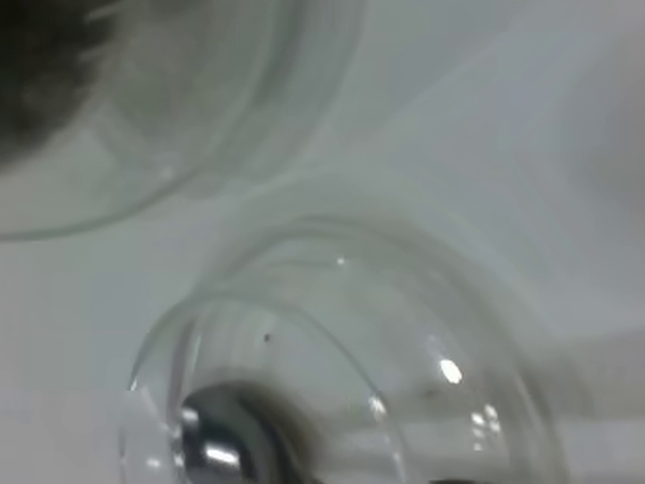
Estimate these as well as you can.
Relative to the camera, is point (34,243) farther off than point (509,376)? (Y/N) Y
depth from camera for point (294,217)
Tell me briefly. Looks like 8.1 in.
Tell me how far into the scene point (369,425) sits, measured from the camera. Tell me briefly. Looks like 7.9 in.
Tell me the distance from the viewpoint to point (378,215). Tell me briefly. Maybe 7.5 in.
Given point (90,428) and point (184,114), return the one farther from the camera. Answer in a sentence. It would be point (90,428).
